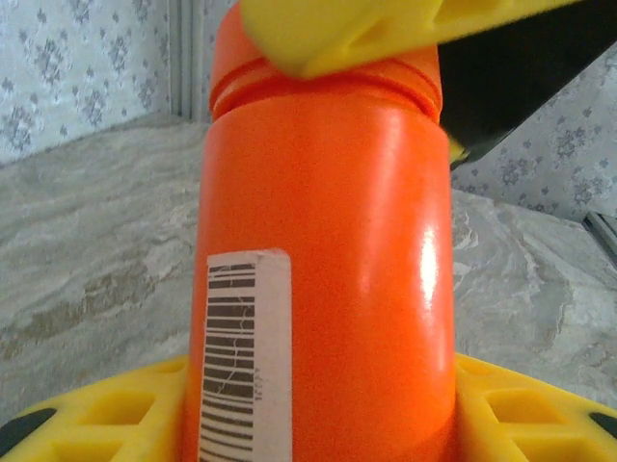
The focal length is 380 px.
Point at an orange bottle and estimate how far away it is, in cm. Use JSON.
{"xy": [322, 331], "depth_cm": 5.3}
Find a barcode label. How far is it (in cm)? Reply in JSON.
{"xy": [245, 423], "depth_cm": 5.3}
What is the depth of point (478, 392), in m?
0.070
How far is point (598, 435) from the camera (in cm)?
6.4
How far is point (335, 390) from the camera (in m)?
0.053
